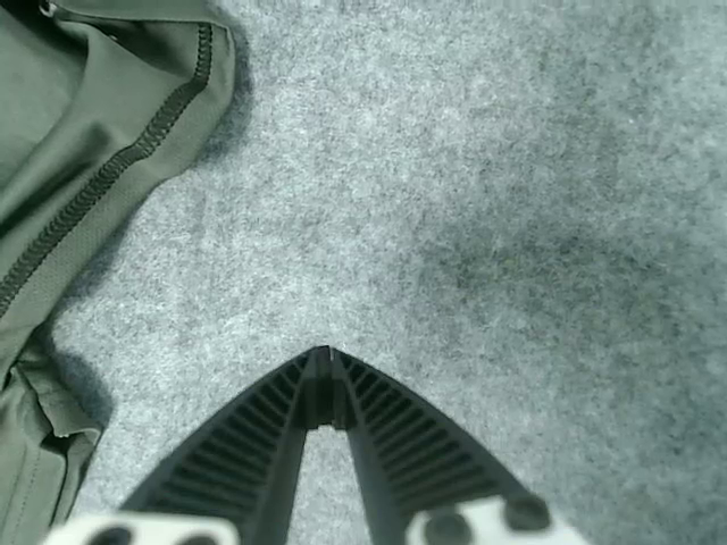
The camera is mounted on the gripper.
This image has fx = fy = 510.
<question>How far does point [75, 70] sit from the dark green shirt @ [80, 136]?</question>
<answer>1.0 in</answer>
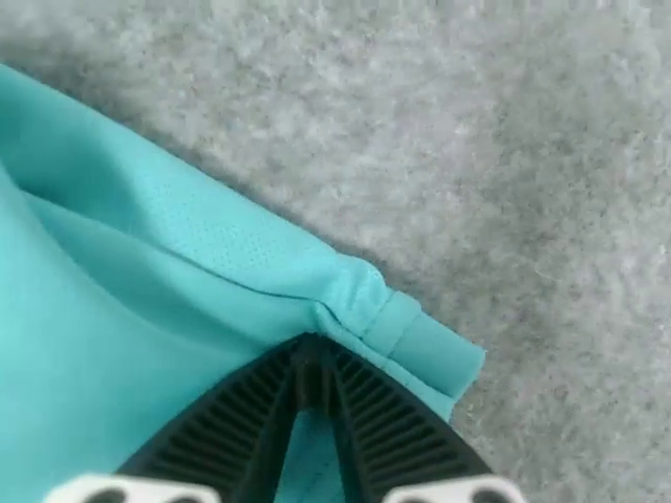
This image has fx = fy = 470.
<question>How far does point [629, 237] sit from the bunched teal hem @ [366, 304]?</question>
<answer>3.3 in</answer>
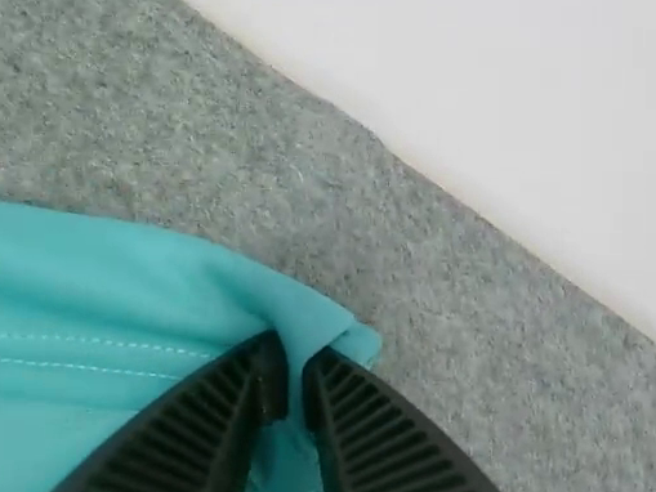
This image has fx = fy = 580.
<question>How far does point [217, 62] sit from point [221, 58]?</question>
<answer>0.1 in</answer>
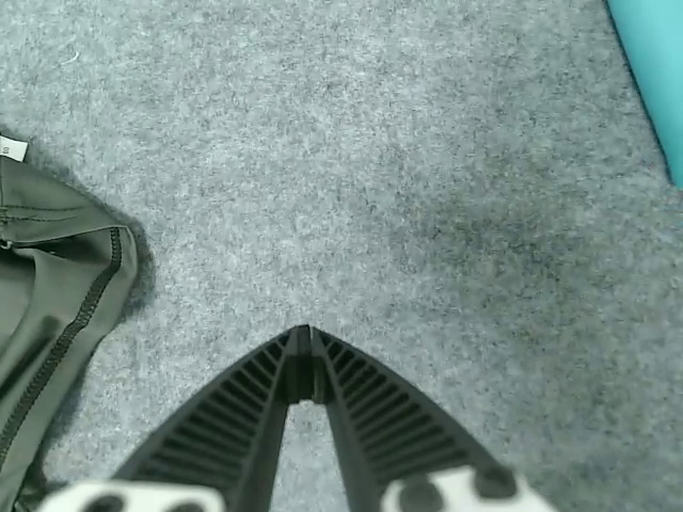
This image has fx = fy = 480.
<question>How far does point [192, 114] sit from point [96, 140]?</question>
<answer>2.2 in</answer>
